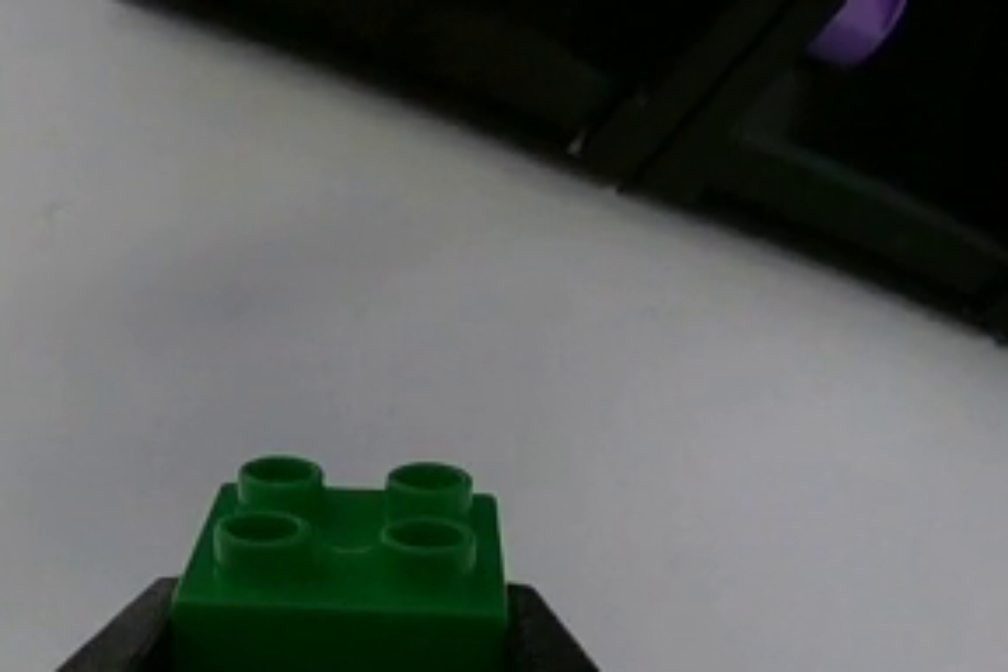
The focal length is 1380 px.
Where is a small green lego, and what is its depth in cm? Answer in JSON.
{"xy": [337, 617], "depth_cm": 12.8}
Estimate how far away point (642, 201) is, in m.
0.347
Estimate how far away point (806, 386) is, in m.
0.372
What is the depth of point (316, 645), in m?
0.129
